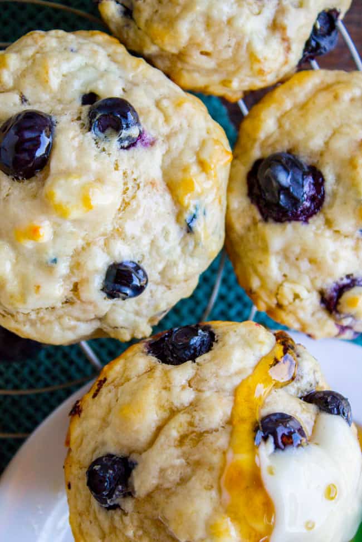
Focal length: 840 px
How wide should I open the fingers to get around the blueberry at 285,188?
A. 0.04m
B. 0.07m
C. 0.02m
C
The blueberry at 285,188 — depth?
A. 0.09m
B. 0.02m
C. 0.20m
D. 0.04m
C
